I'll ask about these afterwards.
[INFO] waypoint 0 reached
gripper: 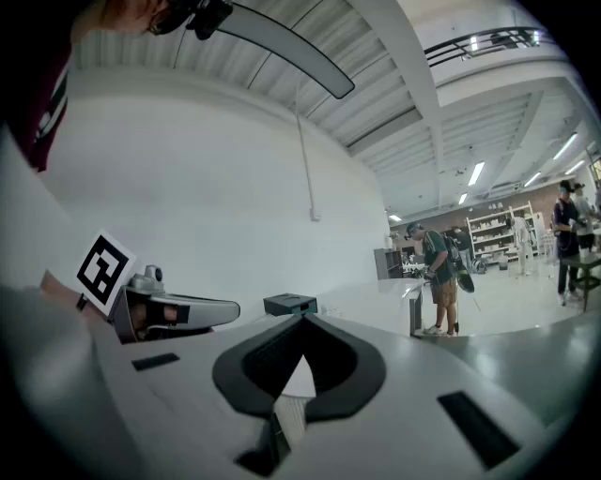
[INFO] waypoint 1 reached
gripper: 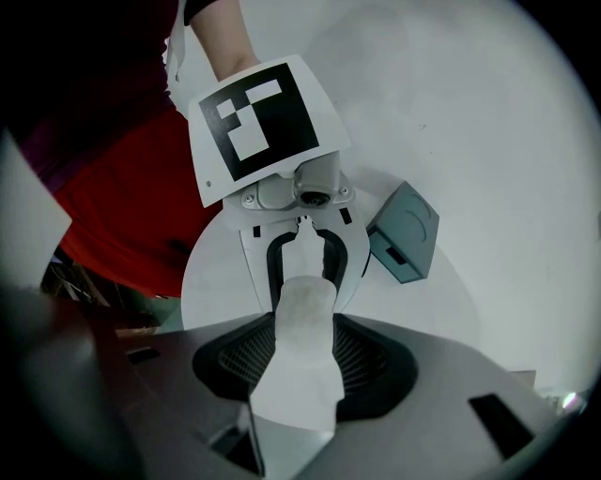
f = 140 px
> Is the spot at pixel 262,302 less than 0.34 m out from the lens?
Yes.
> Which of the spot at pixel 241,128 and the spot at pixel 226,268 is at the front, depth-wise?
The spot at pixel 241,128.
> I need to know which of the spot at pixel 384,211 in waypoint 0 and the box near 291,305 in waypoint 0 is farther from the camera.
The spot at pixel 384,211 in waypoint 0.
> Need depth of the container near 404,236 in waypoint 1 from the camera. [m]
0.25 m.
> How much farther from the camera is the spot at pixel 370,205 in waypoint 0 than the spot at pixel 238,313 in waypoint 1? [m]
1.62 m.
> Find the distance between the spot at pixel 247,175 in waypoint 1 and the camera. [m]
0.09 m.
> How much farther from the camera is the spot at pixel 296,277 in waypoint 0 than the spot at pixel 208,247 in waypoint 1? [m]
0.62 m.
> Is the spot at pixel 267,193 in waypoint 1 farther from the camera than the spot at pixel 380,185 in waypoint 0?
No.
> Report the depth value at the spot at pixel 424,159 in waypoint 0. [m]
1.91 m.
